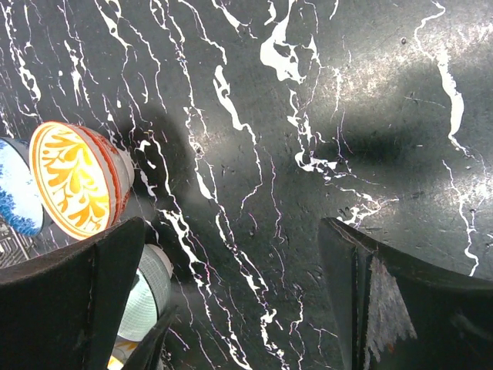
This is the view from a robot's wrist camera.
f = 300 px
* **the bowl at [82, 175] width across:** 11 centimetres.
* **range to the bowl at [82, 175]:** 31 centimetres.
